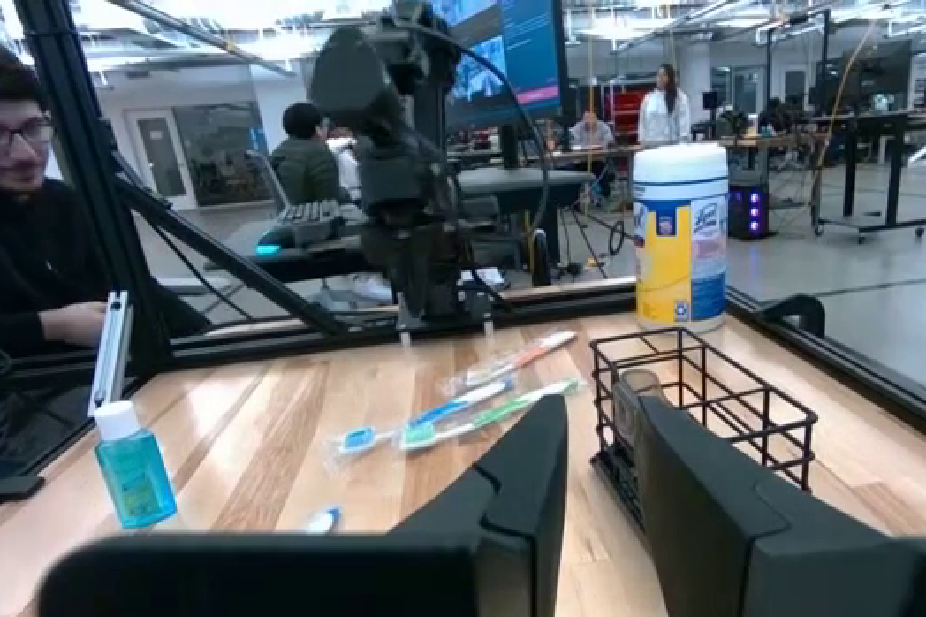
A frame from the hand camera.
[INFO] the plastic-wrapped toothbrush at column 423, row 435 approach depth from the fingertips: 34.1 centimeters.
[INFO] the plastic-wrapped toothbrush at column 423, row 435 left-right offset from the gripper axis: Left by 11.9 centimeters.
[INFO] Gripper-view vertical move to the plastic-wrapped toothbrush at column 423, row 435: Down.
